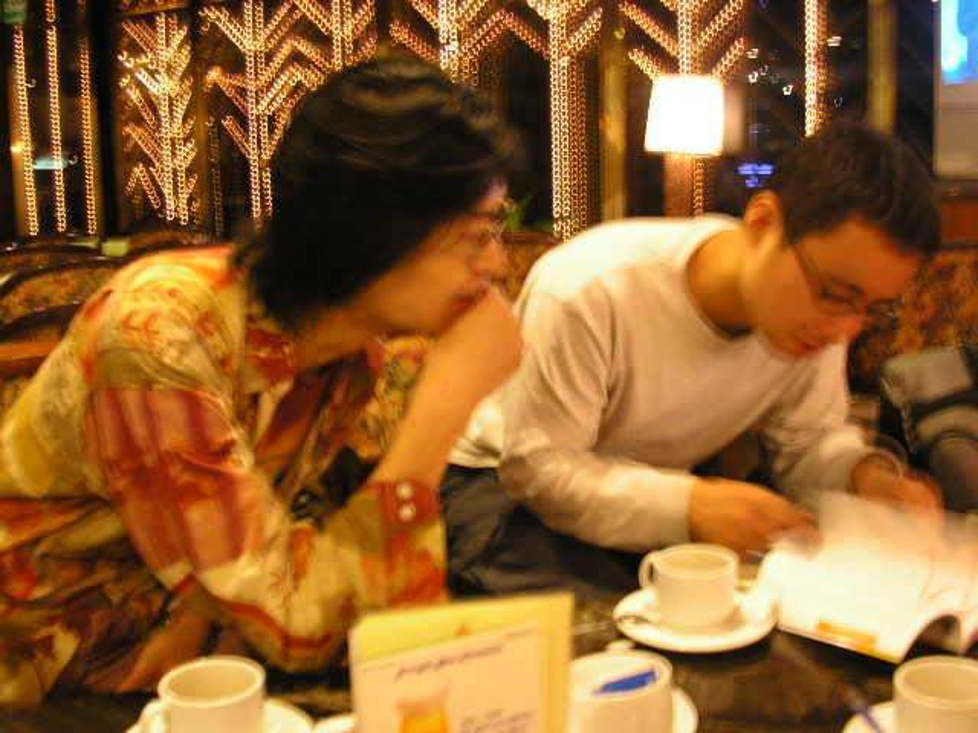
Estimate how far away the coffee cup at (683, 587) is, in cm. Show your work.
Opposite edges: (639, 585), (738, 585)
Real span ≈ 9.2 cm
Span in the image = 738 - 639 = 99 px
Focal length ≈ 1070 px
Depth = focal length × real span / span in the image = 1070 × 9.2 / 99 = 99.4 cm
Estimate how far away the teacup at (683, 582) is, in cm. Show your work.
Opposite edges: (639, 584), (738, 584)
Real span ≈ 9.2 cm
Span in the image = 738 - 639 = 99 px
Depth = focal length × real span / span in the image = 1070 × 9.2 / 99 = 99.4 cm
